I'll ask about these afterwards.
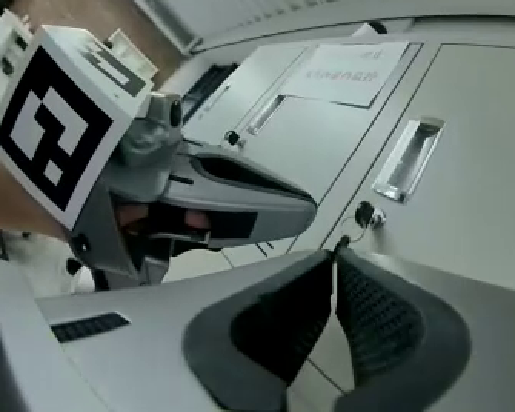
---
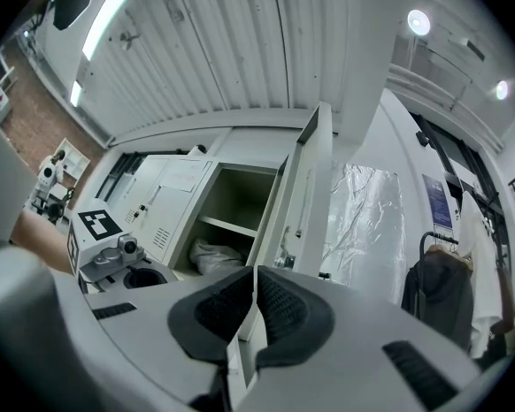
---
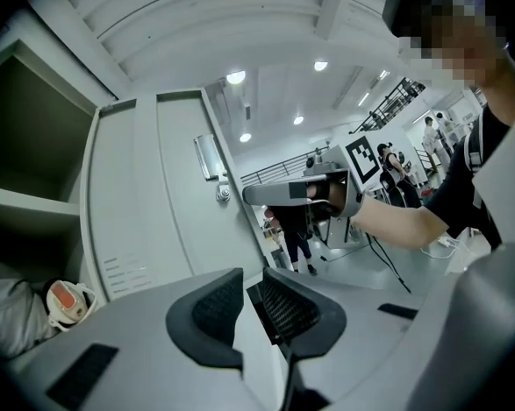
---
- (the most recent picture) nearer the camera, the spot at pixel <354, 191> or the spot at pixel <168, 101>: the spot at pixel <354, 191>
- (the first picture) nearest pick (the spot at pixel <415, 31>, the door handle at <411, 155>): the door handle at <411, 155>
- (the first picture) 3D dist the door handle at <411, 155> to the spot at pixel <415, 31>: 120 cm
